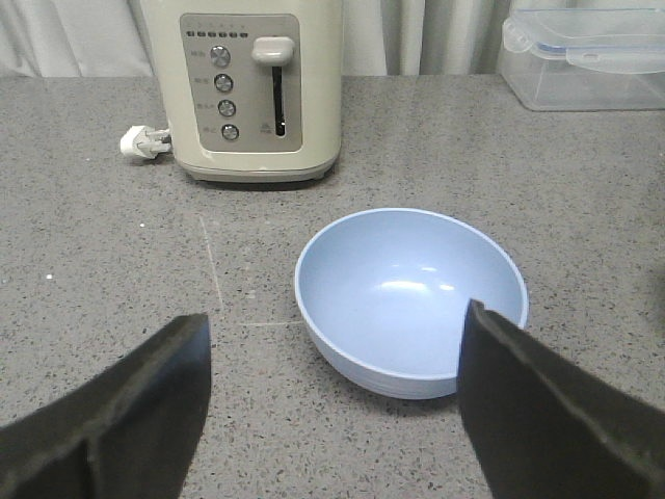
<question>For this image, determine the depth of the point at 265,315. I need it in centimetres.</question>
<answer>34.8 cm</answer>
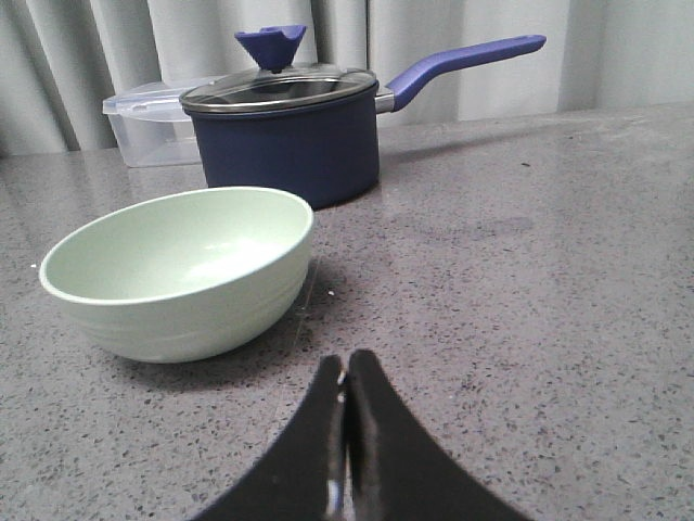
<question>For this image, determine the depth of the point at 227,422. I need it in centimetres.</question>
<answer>22.8 cm</answer>
